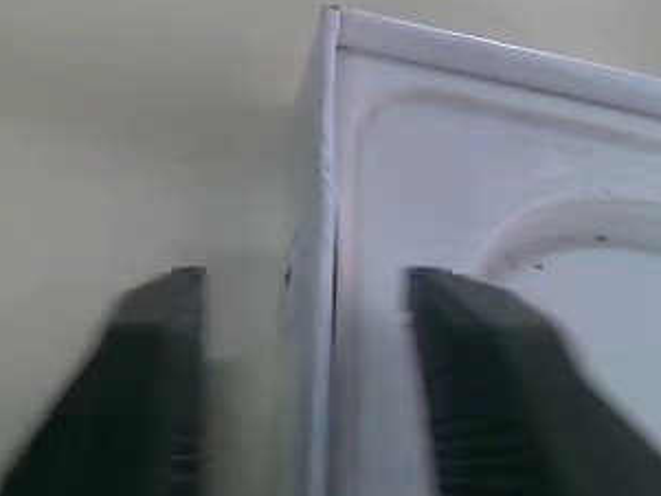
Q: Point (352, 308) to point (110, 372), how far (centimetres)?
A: Close to 3.7 cm.
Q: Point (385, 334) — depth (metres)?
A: Close to 0.104 m.
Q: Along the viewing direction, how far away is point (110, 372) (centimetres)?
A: Somewhere near 7.4 cm.
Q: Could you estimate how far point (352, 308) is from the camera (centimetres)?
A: Depth: 10.4 cm.
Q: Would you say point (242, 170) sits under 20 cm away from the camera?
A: Yes.
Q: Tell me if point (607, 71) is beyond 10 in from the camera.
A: No.
